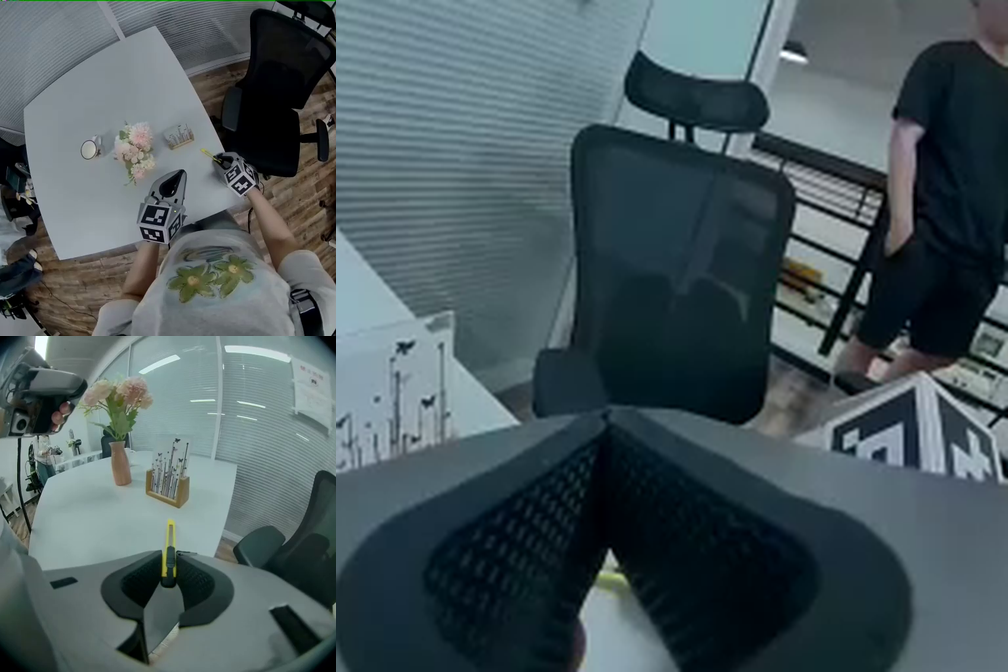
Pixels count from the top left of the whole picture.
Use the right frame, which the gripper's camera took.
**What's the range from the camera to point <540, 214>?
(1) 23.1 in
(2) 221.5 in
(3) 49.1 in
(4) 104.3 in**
(3)

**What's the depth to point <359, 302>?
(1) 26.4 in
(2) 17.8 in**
(2)

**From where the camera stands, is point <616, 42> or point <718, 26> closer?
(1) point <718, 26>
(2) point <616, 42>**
(2)

